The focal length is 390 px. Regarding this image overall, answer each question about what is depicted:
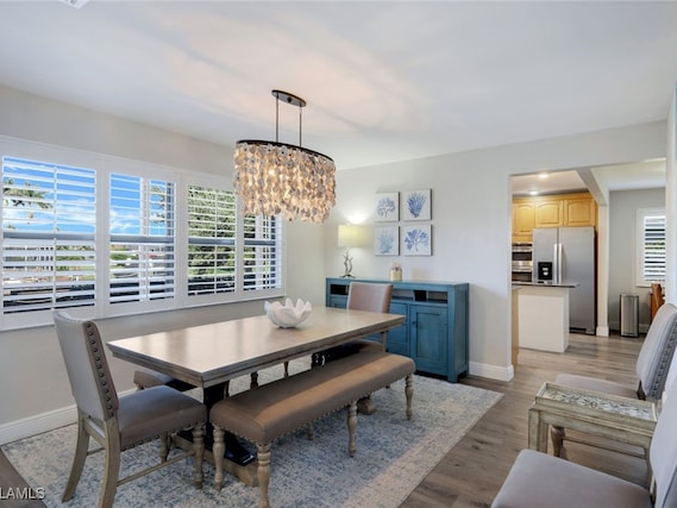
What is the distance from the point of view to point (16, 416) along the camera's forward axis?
278cm

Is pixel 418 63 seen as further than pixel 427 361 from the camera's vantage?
No

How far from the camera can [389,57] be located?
2254mm

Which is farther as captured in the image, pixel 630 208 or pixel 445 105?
pixel 630 208

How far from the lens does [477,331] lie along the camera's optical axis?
417 centimetres

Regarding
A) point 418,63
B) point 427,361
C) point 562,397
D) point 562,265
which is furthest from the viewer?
point 562,265

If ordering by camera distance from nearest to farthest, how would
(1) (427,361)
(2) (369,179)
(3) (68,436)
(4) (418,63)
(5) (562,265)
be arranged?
(4) (418,63), (3) (68,436), (1) (427,361), (2) (369,179), (5) (562,265)

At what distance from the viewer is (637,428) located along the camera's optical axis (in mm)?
1635

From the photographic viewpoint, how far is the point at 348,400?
240 cm

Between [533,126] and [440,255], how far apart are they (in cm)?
163

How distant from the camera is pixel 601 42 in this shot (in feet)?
6.83

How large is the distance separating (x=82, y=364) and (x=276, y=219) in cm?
307

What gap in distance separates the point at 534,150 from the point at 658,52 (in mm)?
1656

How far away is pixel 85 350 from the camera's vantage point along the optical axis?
71.9 inches

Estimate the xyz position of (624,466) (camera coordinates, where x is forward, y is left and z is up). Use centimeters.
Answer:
(240, -178, -132)

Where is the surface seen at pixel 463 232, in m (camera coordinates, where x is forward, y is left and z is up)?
(4.28, -1.38, 0.24)

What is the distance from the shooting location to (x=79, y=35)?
2072mm

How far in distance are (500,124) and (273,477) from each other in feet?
10.5

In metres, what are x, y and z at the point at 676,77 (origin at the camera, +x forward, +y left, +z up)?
(2.45, -2.15, 1.12)

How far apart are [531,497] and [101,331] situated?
3233 mm

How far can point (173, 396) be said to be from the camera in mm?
2223

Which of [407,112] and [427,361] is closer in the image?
[407,112]

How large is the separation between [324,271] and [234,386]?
2.10 m
